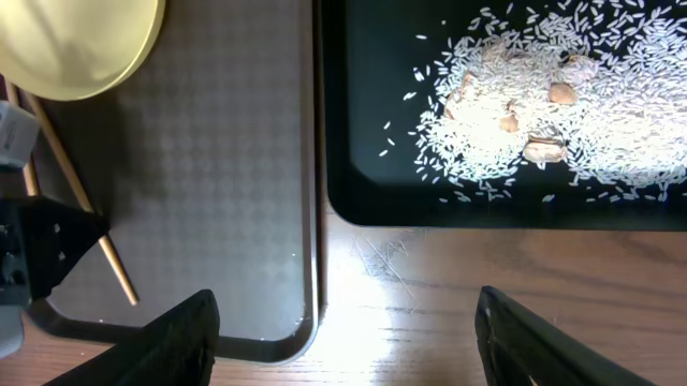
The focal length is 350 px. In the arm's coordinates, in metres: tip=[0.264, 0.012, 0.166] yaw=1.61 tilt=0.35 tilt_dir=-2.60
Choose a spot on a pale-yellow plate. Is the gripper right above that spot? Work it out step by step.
Pale-yellow plate: pixel (77, 43)
Going straight down, the gripper lands at: (379, 213)
Gap right in the picture ≈ -0.255 m
Gap up in the picture ≈ 0.131 m
Picture right, in the arm's axes = (cos(yaw), sin(yaw)) = (cos(1.61), sin(1.61)) = (-0.039, 0.999)
Picture up, in the arm's axes = (-sin(yaw), cos(yaw)) = (-0.999, -0.039)
Move = gap right · picture right + gap up · picture up = -0.255 · (-0.039, 0.999) + 0.131 · (-0.999, -0.039) = (-0.121, -0.260) m
Target = tip + move = (0.264, 0.012) + (-0.121, -0.260) = (0.143, -0.248) m
Distance to move = √((-0.121)² + (-0.260)²) = 0.287 m
Lined up (within 0.02 m)? 0.287 ≥ 0.02, so no
